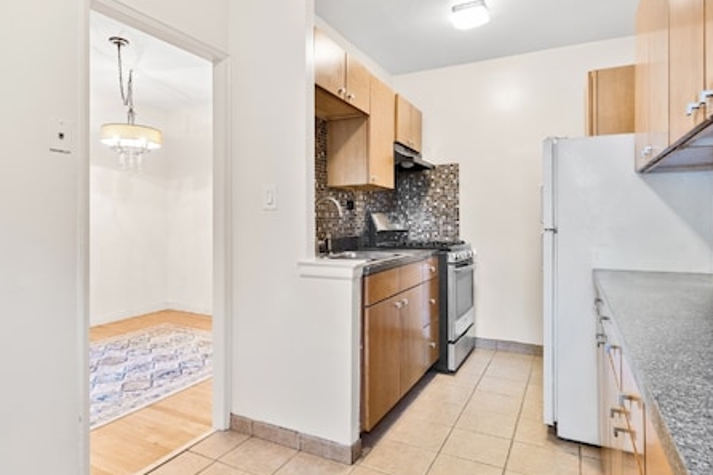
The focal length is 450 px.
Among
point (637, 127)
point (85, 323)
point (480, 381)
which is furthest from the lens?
point (480, 381)

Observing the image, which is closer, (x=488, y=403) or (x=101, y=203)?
(x=488, y=403)

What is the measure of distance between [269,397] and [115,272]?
332 cm

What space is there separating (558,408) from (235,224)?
74.8 inches

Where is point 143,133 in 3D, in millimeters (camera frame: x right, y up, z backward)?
(-1852, 899, -3677)

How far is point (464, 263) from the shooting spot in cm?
363

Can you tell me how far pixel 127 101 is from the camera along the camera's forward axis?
448 cm

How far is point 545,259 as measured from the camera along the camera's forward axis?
2.45m

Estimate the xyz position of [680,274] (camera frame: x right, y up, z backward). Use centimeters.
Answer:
(147, -16, -220)

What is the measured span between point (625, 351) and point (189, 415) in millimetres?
2320

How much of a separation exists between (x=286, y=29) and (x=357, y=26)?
113 centimetres

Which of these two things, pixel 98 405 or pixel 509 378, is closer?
pixel 98 405

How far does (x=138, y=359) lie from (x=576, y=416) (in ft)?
10.2

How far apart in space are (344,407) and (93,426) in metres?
1.43

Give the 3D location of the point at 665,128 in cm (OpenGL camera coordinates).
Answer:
(99, 35, -152)

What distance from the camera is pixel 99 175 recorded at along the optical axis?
14.9 feet

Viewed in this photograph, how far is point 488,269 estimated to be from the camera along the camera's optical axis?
397 centimetres

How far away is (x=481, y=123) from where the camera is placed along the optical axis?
156 inches

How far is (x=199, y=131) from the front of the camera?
514 centimetres

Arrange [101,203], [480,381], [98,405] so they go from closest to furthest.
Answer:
[98,405] → [480,381] → [101,203]

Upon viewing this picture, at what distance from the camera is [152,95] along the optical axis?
461cm

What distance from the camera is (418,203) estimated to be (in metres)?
4.20

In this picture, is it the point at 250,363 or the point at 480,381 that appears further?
the point at 480,381
